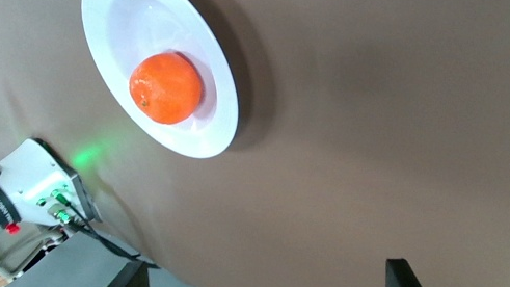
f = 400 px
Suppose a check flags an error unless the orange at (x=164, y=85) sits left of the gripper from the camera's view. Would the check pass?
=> yes
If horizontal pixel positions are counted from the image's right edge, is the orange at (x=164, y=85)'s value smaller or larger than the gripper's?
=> larger
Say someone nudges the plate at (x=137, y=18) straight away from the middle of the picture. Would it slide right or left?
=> left
